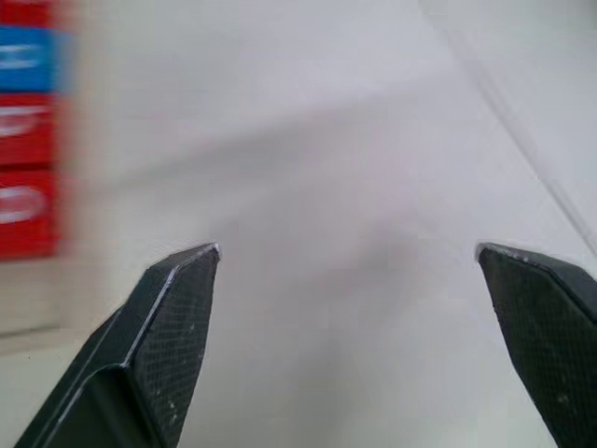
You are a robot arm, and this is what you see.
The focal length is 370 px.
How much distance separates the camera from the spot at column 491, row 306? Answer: 128 mm
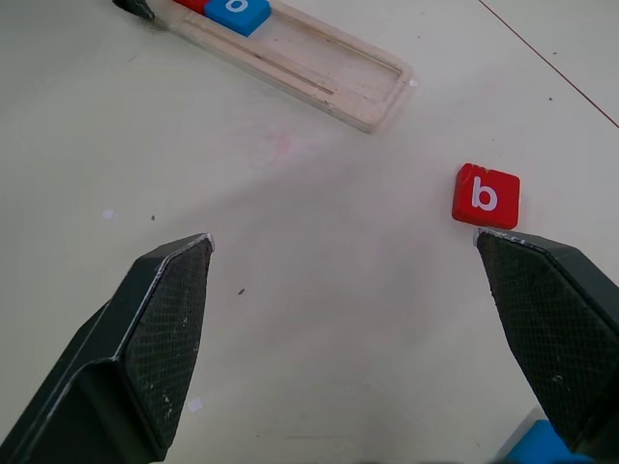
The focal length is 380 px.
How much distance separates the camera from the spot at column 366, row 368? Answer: 155 mm
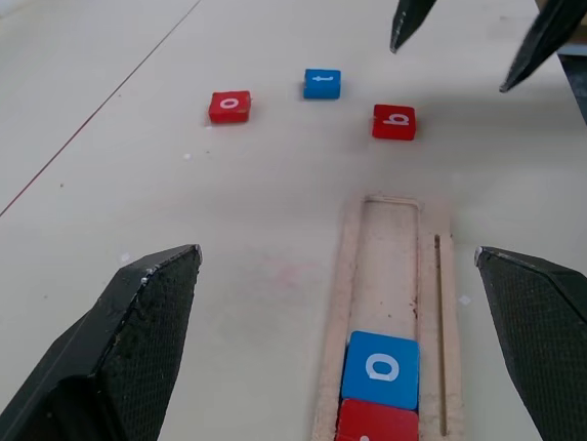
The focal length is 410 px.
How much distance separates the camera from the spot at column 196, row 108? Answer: 320 mm
